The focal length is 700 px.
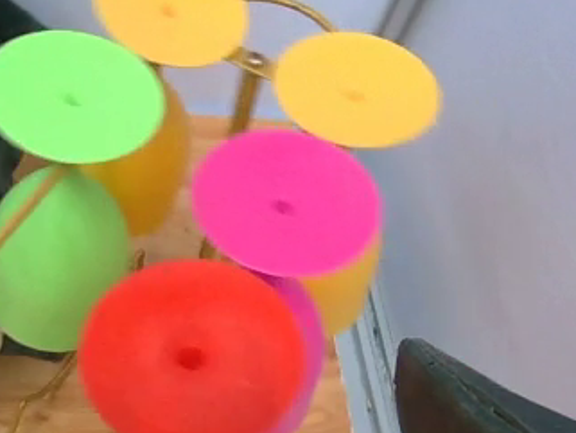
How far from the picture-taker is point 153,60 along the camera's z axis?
316 mm

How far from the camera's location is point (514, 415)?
3.98 inches

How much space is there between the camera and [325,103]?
12.53 inches

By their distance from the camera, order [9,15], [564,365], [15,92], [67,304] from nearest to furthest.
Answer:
[15,92] < [67,304] < [564,365] < [9,15]

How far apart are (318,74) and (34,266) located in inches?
6.60

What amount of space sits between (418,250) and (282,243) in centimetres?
43.1

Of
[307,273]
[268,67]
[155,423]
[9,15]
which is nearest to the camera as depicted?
[155,423]

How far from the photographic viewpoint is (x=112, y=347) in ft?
0.731

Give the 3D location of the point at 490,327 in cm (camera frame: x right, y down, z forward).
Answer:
(15.9, 8.9, 56.5)

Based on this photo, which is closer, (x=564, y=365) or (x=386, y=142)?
(x=386, y=142)

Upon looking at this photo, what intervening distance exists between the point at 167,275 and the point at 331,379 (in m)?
0.411

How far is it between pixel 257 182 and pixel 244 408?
0.098m

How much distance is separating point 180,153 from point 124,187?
5.5 cm

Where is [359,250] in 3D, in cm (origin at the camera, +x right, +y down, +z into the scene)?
(2.6, 1.3, 26.8)

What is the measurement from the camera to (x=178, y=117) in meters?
0.417

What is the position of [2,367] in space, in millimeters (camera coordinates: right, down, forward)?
(-234, 123, 545)

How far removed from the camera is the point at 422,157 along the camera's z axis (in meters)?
0.682

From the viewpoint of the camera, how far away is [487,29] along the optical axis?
1.952 ft

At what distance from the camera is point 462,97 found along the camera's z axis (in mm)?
624

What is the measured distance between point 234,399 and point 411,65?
0.191 meters

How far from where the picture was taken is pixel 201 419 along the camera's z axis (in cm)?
21.3

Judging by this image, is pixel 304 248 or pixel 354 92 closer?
pixel 304 248

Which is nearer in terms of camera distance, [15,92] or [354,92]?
[15,92]
